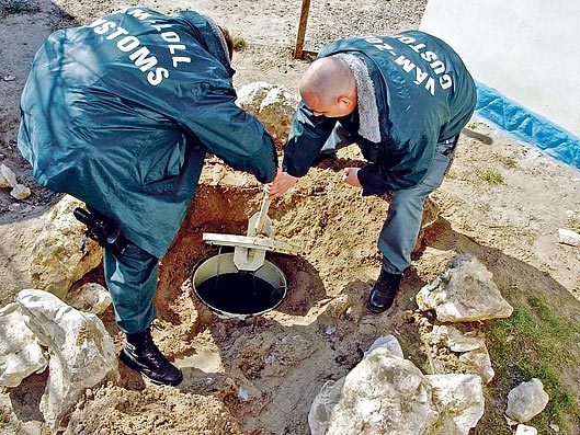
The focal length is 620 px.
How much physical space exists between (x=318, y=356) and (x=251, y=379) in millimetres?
367

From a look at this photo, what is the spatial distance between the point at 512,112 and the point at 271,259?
8.74ft

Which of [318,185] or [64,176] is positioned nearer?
[64,176]

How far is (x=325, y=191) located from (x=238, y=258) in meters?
0.81

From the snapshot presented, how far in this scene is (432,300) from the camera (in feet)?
11.0

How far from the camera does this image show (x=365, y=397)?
265cm

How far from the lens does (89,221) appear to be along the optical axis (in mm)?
2629

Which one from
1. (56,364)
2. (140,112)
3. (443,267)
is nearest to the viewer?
(140,112)

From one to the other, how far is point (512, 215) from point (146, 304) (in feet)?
9.01

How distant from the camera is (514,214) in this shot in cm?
442

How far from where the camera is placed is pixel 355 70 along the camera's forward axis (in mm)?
2747

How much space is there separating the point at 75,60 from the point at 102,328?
1.28 meters

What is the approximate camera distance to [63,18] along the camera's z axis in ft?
20.5

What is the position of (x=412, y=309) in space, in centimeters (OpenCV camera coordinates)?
(69, 51, 346)

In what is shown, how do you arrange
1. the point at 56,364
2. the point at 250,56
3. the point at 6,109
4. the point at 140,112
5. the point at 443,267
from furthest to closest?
the point at 250,56 > the point at 6,109 > the point at 443,267 > the point at 56,364 > the point at 140,112

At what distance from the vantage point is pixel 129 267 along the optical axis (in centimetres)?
274

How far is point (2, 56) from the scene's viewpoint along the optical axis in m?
5.50

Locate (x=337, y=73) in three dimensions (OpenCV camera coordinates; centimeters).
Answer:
(21, -63, 271)

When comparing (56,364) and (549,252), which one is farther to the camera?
(549,252)

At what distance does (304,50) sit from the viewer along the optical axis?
6070 mm

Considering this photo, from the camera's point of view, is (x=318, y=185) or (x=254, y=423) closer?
(x=254, y=423)

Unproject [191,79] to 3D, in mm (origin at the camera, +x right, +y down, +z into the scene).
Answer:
(-377, -528, 2372)

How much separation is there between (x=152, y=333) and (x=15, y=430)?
81cm
